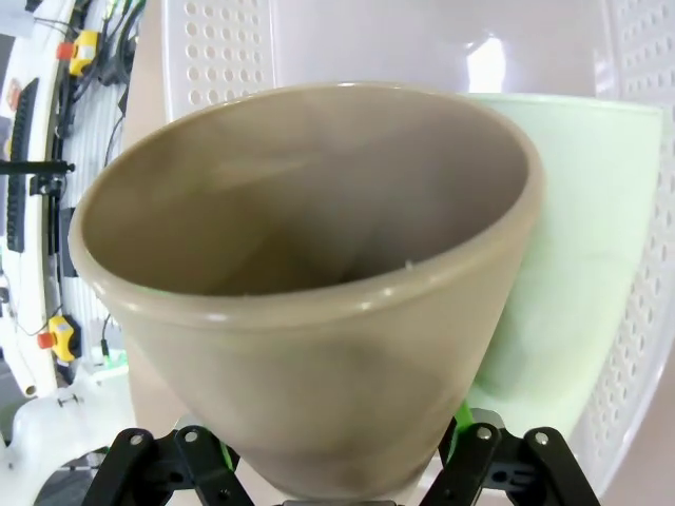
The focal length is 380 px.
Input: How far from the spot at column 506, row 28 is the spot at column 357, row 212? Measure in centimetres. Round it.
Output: 16 cm.
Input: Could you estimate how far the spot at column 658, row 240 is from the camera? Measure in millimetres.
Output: 101 mm.
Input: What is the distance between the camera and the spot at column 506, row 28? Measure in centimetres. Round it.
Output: 18 cm.
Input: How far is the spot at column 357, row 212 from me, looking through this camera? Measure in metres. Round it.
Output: 0.12 m.
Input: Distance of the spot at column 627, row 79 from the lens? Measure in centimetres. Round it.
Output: 13 cm.
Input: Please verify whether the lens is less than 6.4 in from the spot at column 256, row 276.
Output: Yes.
